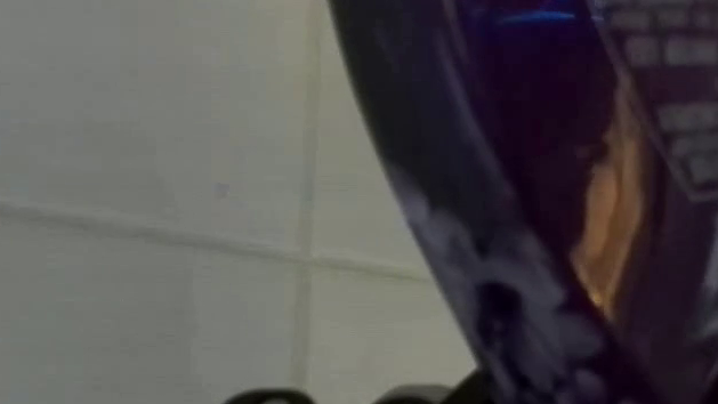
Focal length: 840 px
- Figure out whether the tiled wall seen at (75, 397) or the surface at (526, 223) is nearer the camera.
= surface at (526, 223)
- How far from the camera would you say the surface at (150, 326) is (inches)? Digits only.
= 9
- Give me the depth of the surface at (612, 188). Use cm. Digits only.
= 10
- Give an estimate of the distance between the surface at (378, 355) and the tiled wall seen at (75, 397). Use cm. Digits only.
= 9
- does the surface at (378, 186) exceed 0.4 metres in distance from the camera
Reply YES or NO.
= NO
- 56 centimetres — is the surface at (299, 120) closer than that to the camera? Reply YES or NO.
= YES
